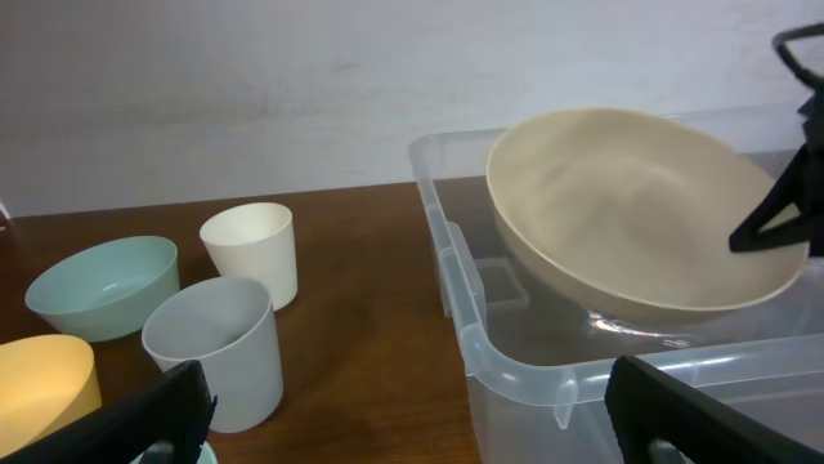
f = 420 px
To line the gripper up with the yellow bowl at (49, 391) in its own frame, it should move 269 mm left and 167 mm down.
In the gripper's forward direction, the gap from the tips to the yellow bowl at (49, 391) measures 152 mm.
